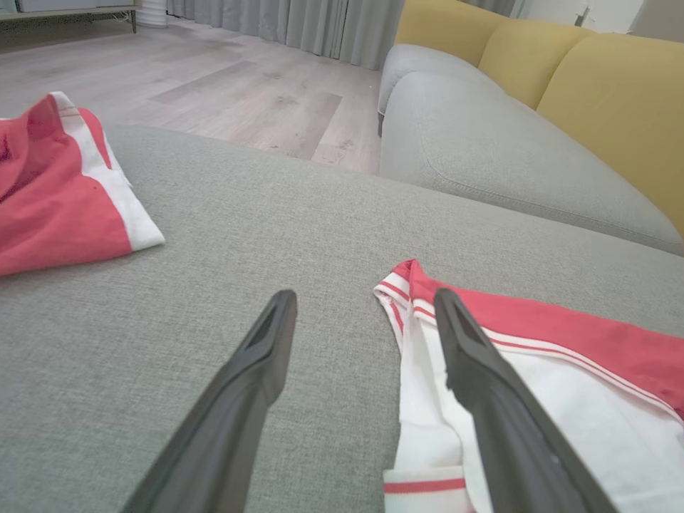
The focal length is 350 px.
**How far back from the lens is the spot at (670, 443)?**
Roughly 157 mm.

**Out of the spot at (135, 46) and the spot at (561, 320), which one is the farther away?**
The spot at (135, 46) is more distant.

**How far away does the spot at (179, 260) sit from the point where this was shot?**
Roughly 228 mm from the viewpoint.

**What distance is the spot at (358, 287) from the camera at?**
I'd estimate 234 mm.

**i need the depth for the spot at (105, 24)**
About 2465 mm from the camera.

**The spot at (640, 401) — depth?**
I'd say 176 mm.

